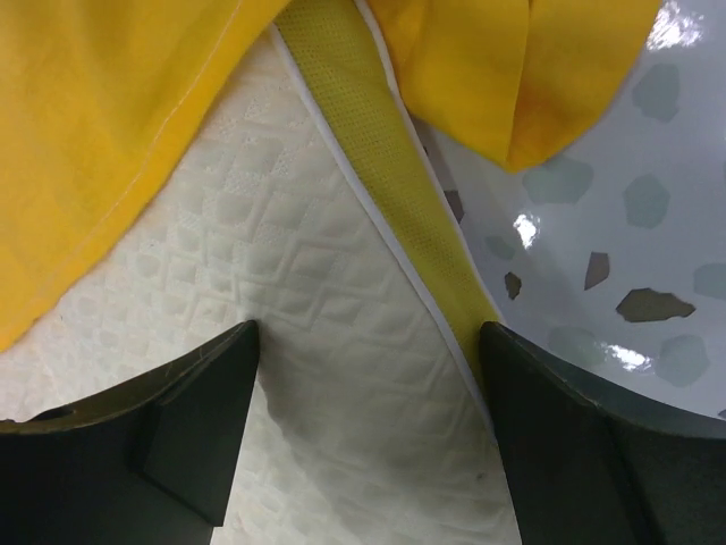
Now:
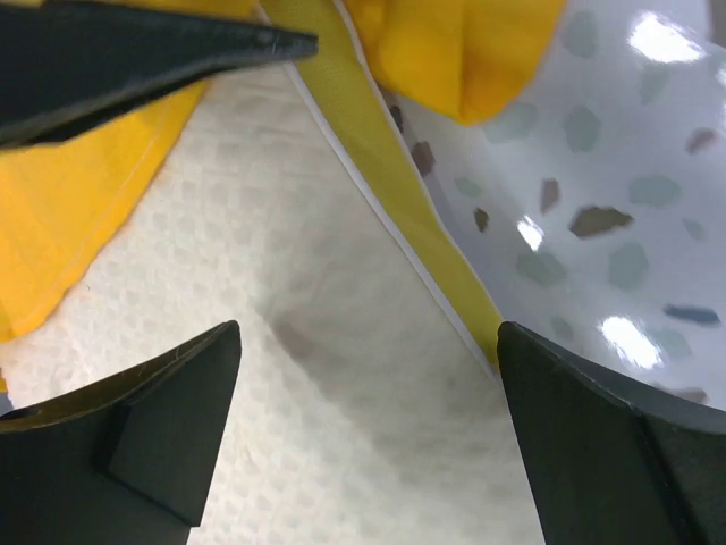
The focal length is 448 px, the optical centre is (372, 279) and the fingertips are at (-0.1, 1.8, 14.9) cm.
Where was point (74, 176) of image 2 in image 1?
[41, 200]
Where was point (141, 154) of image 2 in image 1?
[122, 192]
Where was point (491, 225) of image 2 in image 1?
[523, 293]
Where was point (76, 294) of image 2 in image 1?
[48, 322]
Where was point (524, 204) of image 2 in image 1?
[565, 275]
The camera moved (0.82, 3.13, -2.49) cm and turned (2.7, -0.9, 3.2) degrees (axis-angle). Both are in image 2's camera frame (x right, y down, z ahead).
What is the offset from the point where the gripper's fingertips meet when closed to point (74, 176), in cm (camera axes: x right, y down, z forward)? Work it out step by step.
Same point in image 1: (41, 200)
Lens distortion: small
With the camera's turn undone = (41, 200) rotated by (-2.7, 0.9, -3.2) degrees = (51, 240)
Disparity in y = 240 - 176 = 64 px
Pixels from centre = 240 - 279 = -39 px
Depth = (focal length · move down - pixels from centre · move ahead) / disparity = (448 · 3.13 - (-39) · (-2.49)) / 64 = (1402.24 - 97.11) / 64 = 1305.13 / 64 = 20.4 cm
Right of the camera ≈ -13.8 cm
Down from the camera ≈ -4.7 cm
Offset = (right, down, depth) - fingertips = (-13.8, -4.7, 20.4) - (-0.1, 1.8, 14.9) = (-13.7, -6.5, 5.5) cm
Would the fingertips close on that exact spot? no
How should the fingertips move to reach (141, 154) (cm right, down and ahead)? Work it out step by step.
Same point in image 1: (122, 192)
Lens distortion: small
With the camera's turn undone = (122, 192) rotated by (-2.7, 0.9, -3.2) degrees = (129, 228)
Disparity in y = 228 - 154 = 74 px
Pixels from centre = 228 - 279 = -51 px
Depth = (focal length · move down - pixels from centre · move ahead) / disparity = (448 · 3.13 - (-51) · (-2.49)) / 74 = (1402.24 - 126.99) / 74 = 1275.25 / 74 = 17.2 cm
Right of the camera = (x - centre x) · depth / focal length = (141 - 372) · 17.2 / 448 = -8.9 cm
Down from the camera = (y - centre y) · depth / focal length = (154 - 279) · 17.2 / 448 = -4.8 cm
Offset = (right, down, depth) - fingertips = (-8.9, -4.8, 17.2) - (-0.1, 1.8, 14.9) = (-8.8, -6.6, 2.3) cm
Would the fingertips close on that exact spot? no
